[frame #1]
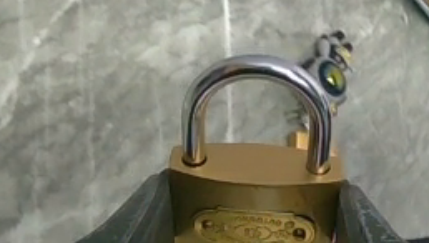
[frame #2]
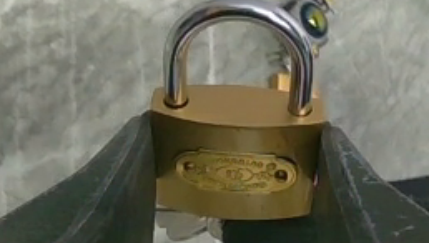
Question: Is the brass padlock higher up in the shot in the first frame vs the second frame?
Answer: no

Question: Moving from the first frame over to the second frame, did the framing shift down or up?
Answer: down

